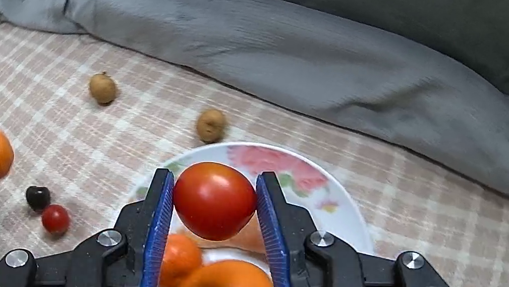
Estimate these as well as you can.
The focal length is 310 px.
Camera depth of the plate located at column 308, row 186 relative to the red tomato located at column 213, row 197: farther.
versus the brown fruit located at column 101, row 86, the red tomato located at column 213, row 197 in camera depth: closer
from the camera's view, the brown fruit located at column 101, row 86 is, relative to the red tomato located at column 213, row 197, on the left.
With the plate located at column 308, row 186 as the reference, the red tomato located at column 213, row 197 lies to the left in the picture.
Considering only the image's vertical axis, the way the brown fruit located at column 101, row 86 lies from the plate located at column 308, row 186 is up.
